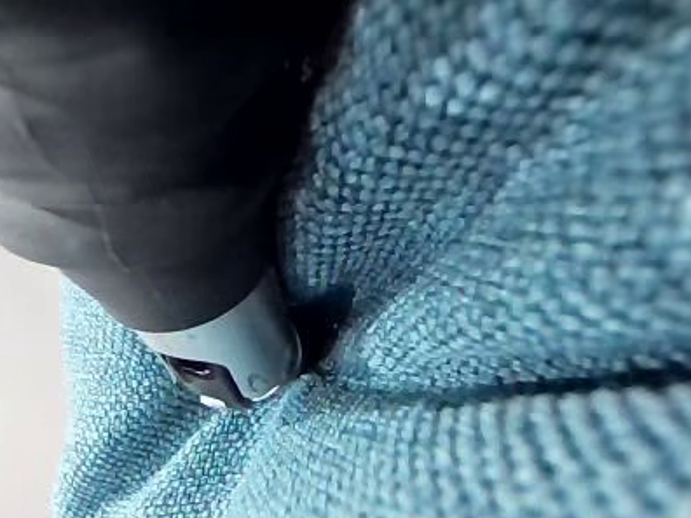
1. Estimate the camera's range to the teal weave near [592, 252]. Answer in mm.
approximately 51 mm
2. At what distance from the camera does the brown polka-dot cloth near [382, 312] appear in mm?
This photo doesn't show any brown polka-dot cloth.
